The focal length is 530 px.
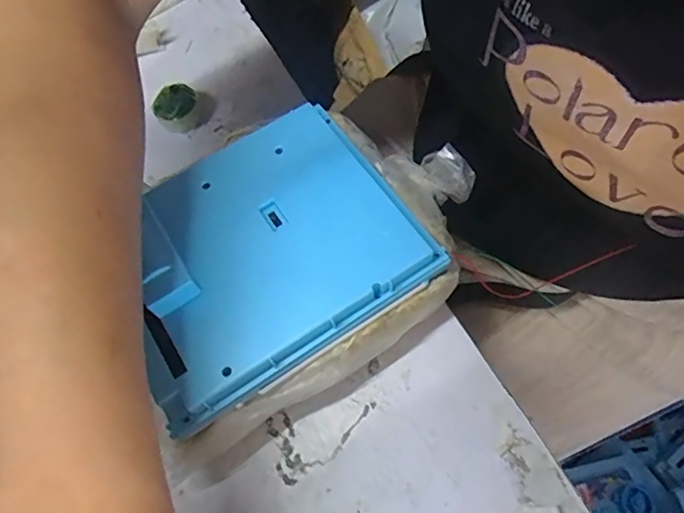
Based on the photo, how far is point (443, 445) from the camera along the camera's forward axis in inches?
11.10

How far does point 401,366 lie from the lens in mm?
300

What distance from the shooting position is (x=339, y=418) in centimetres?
29.1

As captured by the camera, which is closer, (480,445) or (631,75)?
(631,75)

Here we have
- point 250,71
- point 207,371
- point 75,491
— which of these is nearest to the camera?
point 75,491

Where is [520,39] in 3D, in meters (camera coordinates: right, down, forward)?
(0.069, -0.085, 0.206)

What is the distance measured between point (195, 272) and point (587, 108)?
0.194 meters

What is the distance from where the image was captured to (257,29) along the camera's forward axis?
0.420m

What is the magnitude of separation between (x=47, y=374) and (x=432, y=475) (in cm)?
19.2

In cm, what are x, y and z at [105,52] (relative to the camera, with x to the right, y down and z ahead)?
(-9.5, -8.1, 21.1)

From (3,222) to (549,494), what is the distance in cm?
27.1

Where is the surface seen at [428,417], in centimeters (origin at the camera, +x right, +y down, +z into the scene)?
(4.7, 8.8, 28.8)

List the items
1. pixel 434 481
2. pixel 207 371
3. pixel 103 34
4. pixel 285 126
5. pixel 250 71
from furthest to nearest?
pixel 250 71 > pixel 285 126 > pixel 434 481 > pixel 207 371 > pixel 103 34

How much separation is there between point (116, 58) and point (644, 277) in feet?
1.068

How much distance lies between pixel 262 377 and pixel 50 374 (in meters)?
0.102

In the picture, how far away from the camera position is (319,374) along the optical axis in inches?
10.53

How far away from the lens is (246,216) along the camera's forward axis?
282 millimetres

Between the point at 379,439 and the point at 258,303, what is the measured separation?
100mm

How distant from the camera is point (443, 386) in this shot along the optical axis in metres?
0.295

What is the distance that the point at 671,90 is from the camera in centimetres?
18.3

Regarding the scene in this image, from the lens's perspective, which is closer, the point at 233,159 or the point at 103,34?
the point at 103,34

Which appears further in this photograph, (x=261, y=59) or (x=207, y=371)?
(x=261, y=59)

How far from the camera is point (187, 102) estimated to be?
1.237 feet
